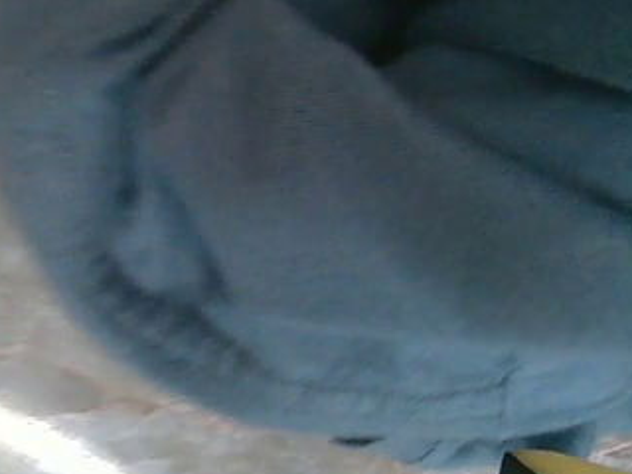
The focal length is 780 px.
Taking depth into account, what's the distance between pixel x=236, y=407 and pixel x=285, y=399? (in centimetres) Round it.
1 centimetre
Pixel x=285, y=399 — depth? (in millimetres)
151 millimetres
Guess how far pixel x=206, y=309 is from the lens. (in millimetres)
147 millimetres
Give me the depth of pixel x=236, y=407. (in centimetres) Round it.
15 centimetres
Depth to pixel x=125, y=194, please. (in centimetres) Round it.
14 centimetres
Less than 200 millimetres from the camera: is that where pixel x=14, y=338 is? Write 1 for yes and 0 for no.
1
